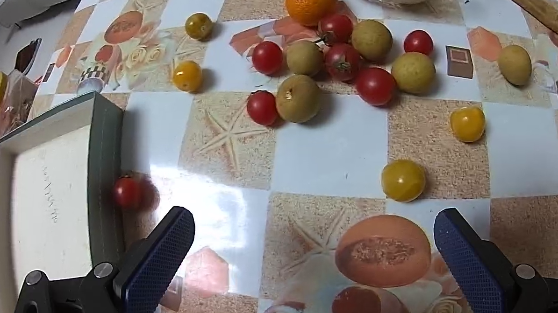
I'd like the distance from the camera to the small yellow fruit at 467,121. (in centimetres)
Roughly 14.7 cm from the viewpoint.

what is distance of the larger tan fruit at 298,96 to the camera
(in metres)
Estimated at 0.156 m.

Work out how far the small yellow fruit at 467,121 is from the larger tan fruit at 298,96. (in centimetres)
Looks like 9.7 cm.

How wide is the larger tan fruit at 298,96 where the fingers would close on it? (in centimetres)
Approximately 2.5 cm.

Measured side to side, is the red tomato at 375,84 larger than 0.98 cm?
yes

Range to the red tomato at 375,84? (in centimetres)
The red tomato at 375,84 sits about 16.1 cm away.

